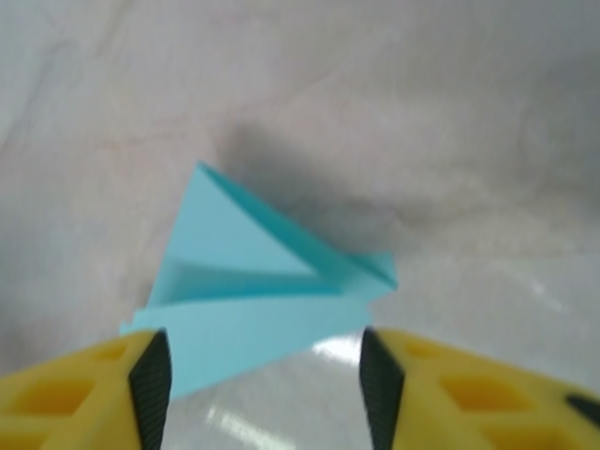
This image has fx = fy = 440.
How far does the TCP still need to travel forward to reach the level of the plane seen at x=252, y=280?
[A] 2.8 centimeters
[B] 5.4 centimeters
B
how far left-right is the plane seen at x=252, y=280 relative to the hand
left 0.4 centimeters
